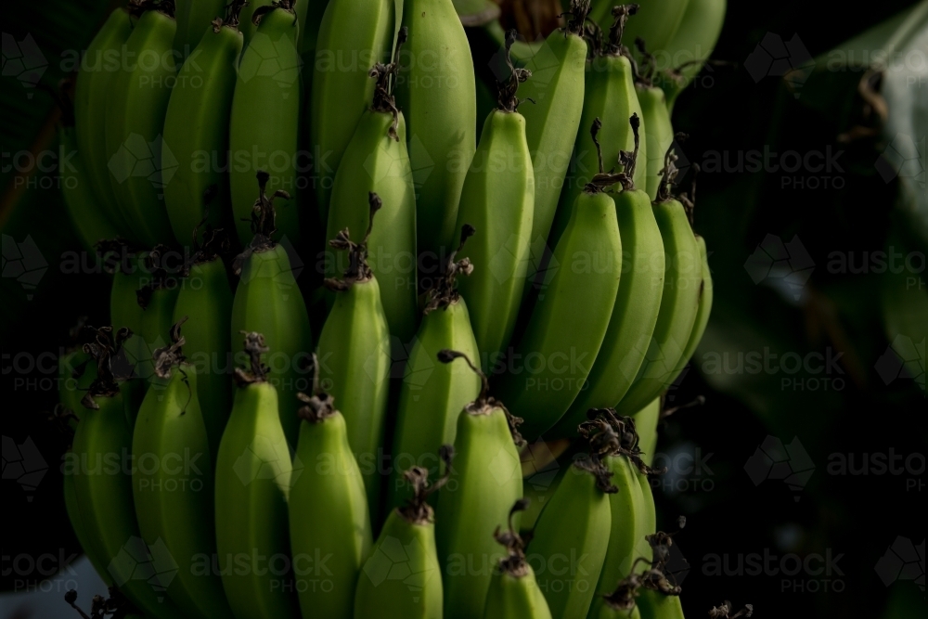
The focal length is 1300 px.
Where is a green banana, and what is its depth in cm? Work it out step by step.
Pixel: (499, 219)
Opposite edges: (488, 369), (513, 30)
Size in the image = √((513 − 488)² + (369 − 30)²) = 340 px
True size ≈ 17.0 cm
Depth = focal length × true size ÷ size in the image = 1300 × 17.0 ÷ 340 = 65.0 cm
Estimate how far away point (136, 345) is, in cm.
67.7
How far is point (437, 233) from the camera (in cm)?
68.1
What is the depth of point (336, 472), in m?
0.598
